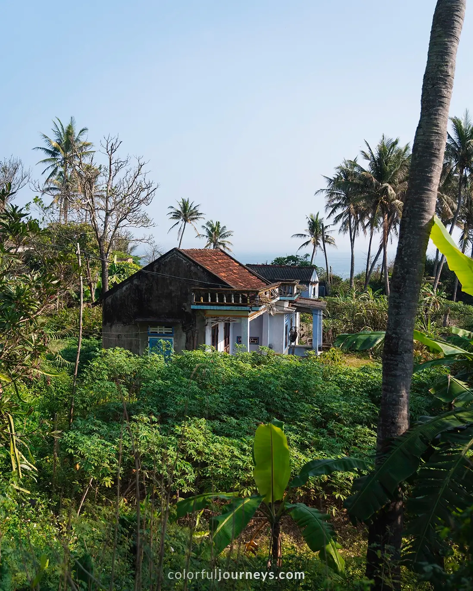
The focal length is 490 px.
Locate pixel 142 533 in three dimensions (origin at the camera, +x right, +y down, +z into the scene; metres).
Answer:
(-0.86, 2.18, 4.48)

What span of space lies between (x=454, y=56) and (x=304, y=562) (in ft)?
18.3

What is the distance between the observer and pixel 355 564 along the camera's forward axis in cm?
570

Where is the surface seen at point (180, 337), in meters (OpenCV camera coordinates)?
(-2.03, 1.51, 17.70)

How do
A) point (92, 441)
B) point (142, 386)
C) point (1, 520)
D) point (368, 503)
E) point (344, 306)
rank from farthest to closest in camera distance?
1. point (344, 306)
2. point (142, 386)
3. point (92, 441)
4. point (1, 520)
5. point (368, 503)

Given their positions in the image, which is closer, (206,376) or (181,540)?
(181,540)

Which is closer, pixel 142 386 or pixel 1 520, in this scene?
pixel 1 520

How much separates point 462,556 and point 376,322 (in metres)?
22.1

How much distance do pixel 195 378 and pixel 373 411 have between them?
153 inches

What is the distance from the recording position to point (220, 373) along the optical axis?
36.1 ft

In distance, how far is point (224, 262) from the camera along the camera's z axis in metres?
21.6

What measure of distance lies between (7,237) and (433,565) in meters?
6.92

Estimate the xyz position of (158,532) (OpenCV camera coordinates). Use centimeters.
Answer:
(-60, 180, 373)

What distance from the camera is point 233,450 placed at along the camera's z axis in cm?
755

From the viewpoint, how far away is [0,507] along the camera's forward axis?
6.55 meters

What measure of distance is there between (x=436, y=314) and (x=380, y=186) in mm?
12836

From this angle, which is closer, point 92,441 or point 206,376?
point 92,441

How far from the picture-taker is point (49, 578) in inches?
175

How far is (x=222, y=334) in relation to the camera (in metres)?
19.3

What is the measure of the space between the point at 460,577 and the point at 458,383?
482 centimetres

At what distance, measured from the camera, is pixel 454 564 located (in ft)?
13.0

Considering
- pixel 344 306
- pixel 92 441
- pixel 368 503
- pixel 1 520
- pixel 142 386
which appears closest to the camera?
pixel 368 503

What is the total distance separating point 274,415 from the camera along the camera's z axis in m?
9.52
